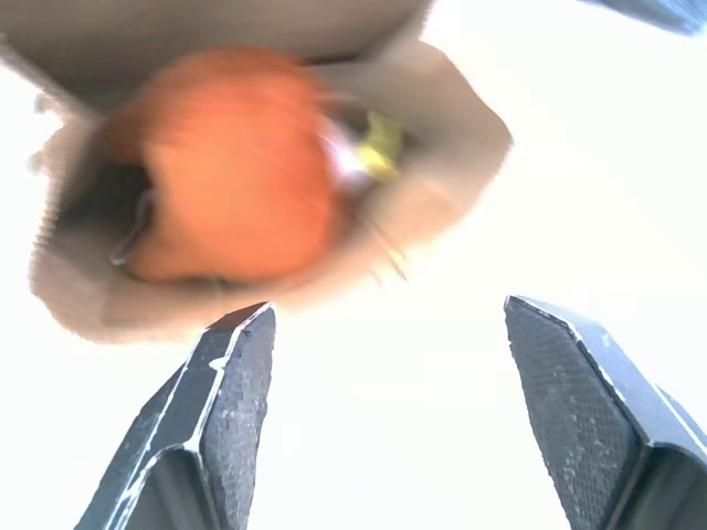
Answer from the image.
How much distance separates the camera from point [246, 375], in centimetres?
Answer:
Around 7.7 cm.
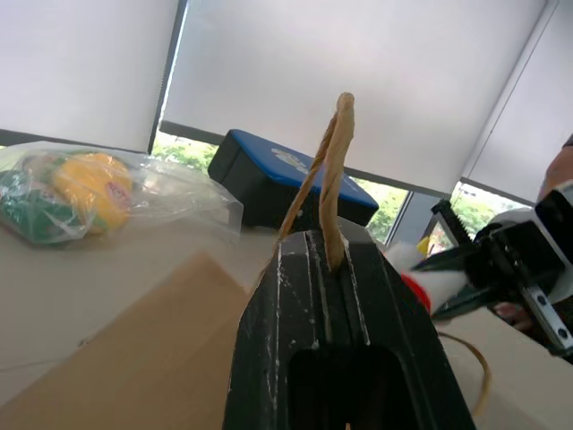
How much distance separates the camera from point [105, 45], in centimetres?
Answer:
Around 63.4 cm.
